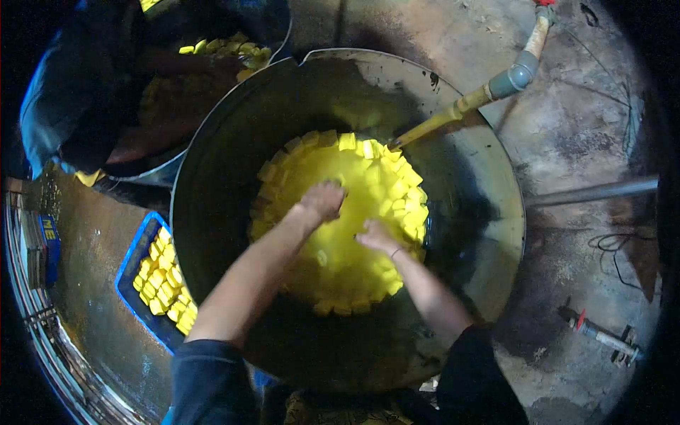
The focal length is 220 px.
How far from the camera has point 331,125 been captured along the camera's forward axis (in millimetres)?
604

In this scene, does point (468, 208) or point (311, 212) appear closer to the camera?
point (311, 212)

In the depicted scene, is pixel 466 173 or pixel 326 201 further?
pixel 466 173

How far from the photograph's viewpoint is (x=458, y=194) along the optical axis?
1.745ft

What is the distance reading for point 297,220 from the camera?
1.071 feet

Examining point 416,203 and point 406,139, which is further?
point 416,203

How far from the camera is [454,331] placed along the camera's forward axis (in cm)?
27.9

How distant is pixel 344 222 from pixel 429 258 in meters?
0.30

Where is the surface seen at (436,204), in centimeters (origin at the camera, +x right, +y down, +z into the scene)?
(30.7, -3.2, 64.2)

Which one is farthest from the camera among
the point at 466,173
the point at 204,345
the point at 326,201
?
the point at 466,173

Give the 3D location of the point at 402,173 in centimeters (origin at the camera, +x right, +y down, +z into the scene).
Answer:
(19.7, -12.7, 65.5)

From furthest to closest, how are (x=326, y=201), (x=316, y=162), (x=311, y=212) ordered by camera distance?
(x=316, y=162) → (x=326, y=201) → (x=311, y=212)

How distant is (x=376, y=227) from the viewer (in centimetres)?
51.4

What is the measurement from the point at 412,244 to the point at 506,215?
326 mm

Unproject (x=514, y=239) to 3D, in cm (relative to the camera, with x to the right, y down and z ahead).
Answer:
(37.8, 5.3, 35.6)

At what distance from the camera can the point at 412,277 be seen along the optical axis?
0.38 metres

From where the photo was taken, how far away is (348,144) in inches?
24.72

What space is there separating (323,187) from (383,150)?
0.32 meters

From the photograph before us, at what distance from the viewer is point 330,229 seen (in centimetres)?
65.3

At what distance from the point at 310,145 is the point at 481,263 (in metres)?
0.56

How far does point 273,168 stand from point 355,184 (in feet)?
0.85

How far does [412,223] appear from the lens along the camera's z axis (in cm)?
65.4

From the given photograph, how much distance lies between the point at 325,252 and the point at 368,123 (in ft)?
1.39
